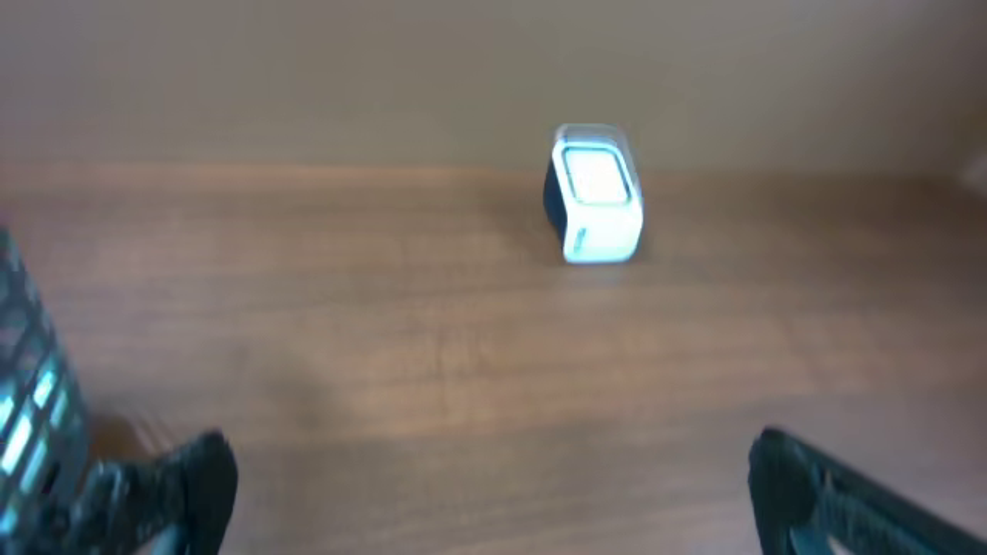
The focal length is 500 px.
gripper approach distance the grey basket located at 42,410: 5.2 in.
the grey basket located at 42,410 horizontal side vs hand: Left.
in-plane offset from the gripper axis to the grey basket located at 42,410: 9.4 in left, then 4.1 in down.
